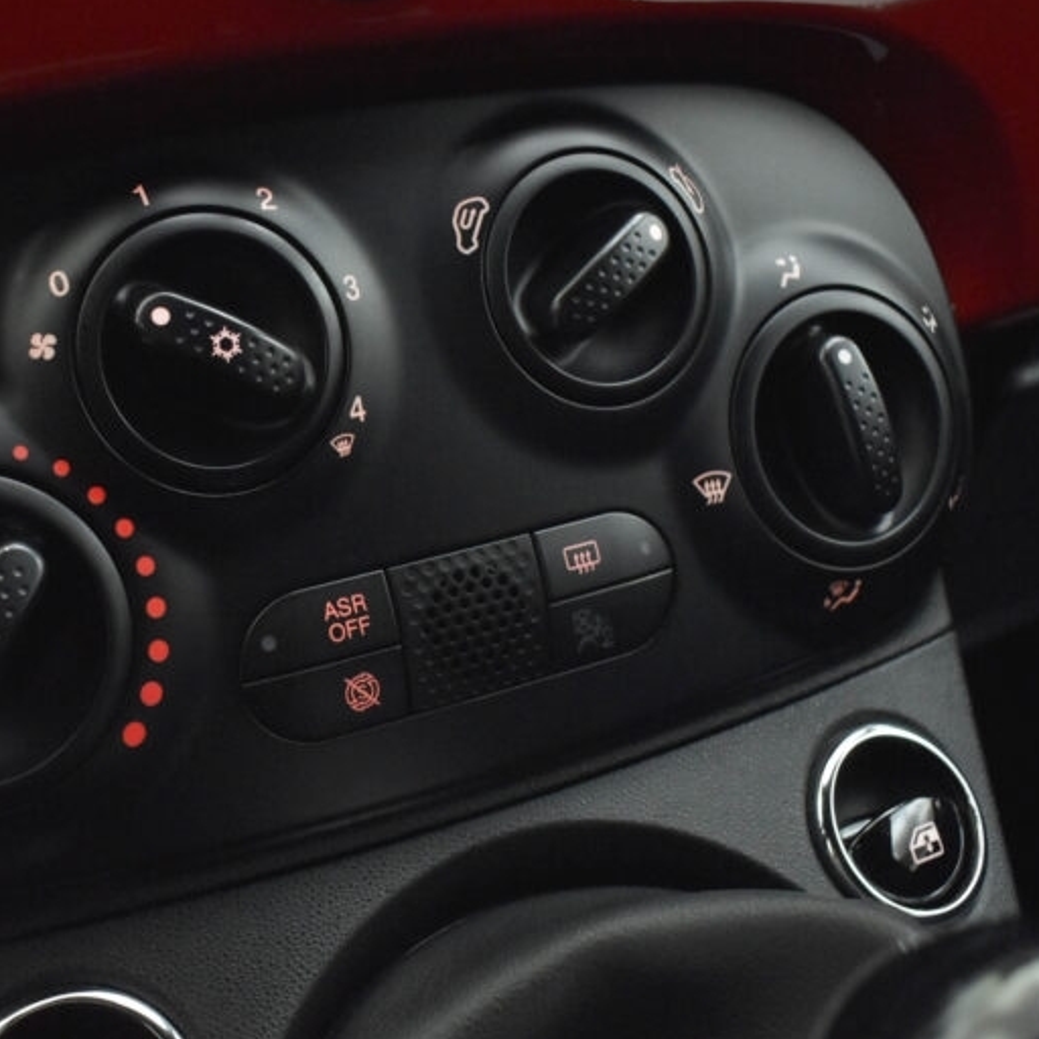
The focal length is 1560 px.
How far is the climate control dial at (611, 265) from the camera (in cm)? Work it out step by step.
Edges: (596, 151), (596, 407)
Physical size ~ 4.7 cm
Size in the image = 407 - 151 = 256 px
Depth = focal length * physical size / size in the image = 1560 * 4.7 / 256 = 28.6 cm
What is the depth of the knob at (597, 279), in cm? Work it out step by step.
Edges: (596, 150), (597, 408)
Physical size ~ 4.7 cm
Size in the image = sqrt((597 - 596)**2 + (408 - 150)**2) = 258 px
Depth = focal length * physical size / size in the image = 1560 * 4.7 / 258 = 28.4 cm
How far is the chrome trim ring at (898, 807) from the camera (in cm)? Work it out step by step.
Edges: (898, 723), (898, 911)
Physical size ~ 3.9 cm
Size in the image = 911 - 723 = 188 px
Depth = focal length * physical size / size in the image = 1560 * 3.9 / 188 = 32.4 cm
